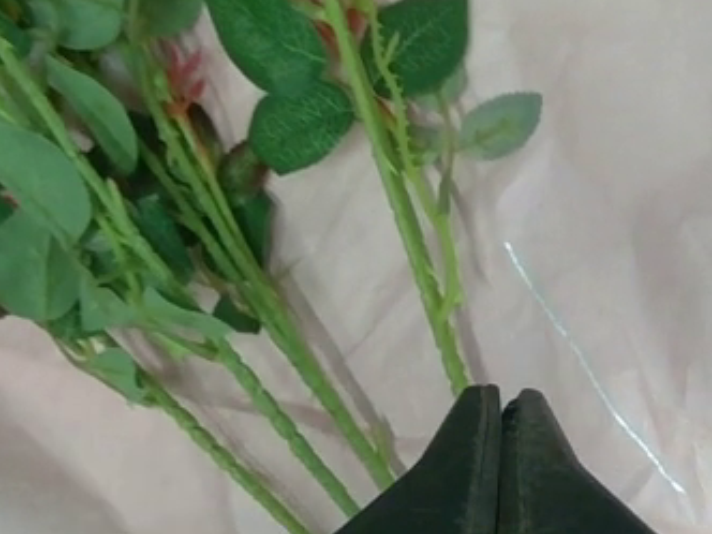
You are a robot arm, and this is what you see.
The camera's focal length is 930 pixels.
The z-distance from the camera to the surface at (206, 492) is 0.351m.
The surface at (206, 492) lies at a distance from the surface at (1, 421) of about 0.100m.
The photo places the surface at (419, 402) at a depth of 0.307m.
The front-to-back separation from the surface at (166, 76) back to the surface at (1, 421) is 0.063m.
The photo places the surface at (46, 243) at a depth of 0.327m.
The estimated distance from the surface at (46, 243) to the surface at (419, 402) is 0.134m.
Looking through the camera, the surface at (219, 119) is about 0.341m away.
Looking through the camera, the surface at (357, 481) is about 0.320m away.
